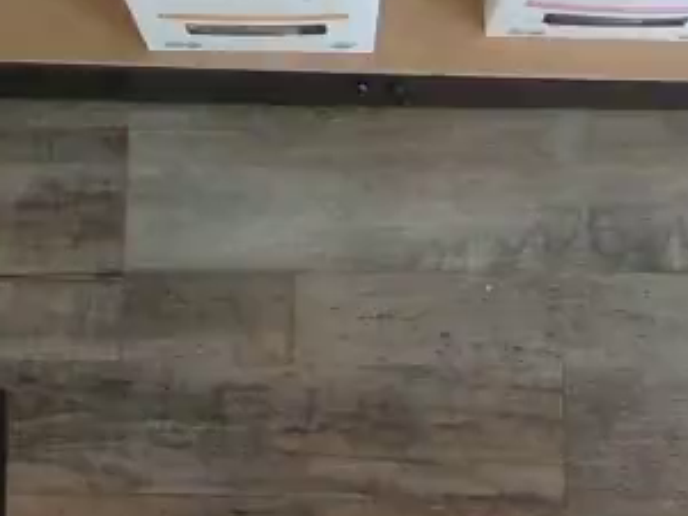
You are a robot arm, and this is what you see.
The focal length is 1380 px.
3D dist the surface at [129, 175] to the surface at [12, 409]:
146 mm
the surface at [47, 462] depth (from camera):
759 mm
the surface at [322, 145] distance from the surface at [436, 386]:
151 mm
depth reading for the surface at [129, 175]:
786 mm
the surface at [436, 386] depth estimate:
766 mm
